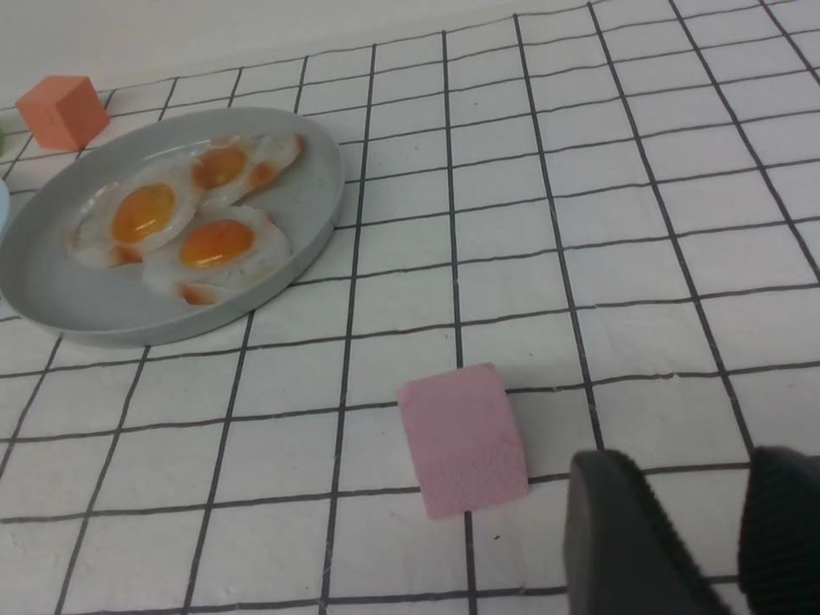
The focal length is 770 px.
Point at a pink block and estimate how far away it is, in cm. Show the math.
Location: (466, 440)
Endpoints: (445, 373), (483, 508)
Size in the image = √((483 − 445)² + (508 − 373)²) = 140 px
Real size ≈ 4.7 cm
Depth = focal length × real size / size in the image = 770 × 4.7 / 140 = 25.9 cm
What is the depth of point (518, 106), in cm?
44.5
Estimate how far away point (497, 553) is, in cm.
25.3
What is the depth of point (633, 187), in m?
0.371
